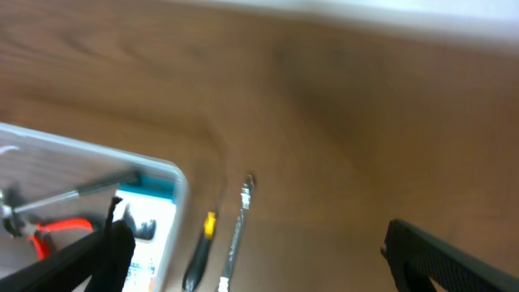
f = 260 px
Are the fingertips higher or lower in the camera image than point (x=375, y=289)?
higher
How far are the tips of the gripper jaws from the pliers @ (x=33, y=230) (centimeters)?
39.5 centimeters
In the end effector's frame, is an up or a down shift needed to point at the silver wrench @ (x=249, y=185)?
down
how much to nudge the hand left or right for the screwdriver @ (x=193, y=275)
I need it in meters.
left by 0.081 meters
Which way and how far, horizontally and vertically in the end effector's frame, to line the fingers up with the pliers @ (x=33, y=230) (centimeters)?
left by 29.7 centimeters, down by 17.5 centimeters
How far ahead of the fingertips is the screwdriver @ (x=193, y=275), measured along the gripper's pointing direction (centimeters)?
15.9 centimeters
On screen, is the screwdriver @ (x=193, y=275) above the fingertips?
no
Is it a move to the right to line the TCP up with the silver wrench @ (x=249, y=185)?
no
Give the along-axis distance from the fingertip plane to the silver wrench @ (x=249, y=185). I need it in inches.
9.6 inches
